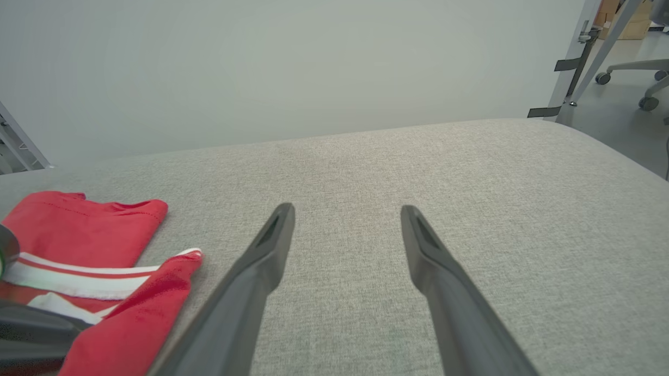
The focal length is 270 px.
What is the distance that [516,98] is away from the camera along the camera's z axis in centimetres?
48.6

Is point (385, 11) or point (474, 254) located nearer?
point (474, 254)

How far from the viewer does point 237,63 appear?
463mm

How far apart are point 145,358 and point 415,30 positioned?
49.7 centimetres

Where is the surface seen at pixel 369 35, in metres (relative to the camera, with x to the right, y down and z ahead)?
(0.056, -0.246, 0.428)

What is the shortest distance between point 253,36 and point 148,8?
6.65 inches

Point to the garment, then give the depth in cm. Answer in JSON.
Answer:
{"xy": [82, 226], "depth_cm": 20.9}

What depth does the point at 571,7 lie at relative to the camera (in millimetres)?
394

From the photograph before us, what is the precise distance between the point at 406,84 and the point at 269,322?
44.8 centimetres

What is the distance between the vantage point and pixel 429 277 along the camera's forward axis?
80 mm

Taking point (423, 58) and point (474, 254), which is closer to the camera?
point (474, 254)

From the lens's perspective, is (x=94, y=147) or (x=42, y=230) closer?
(x=42, y=230)

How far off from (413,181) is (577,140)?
22.4cm

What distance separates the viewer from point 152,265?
186 millimetres

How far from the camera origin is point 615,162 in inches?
10.11

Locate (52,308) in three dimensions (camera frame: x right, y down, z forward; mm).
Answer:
(-177, 76, 161)

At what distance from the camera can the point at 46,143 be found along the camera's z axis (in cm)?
58.2

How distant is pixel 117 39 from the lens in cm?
44.6
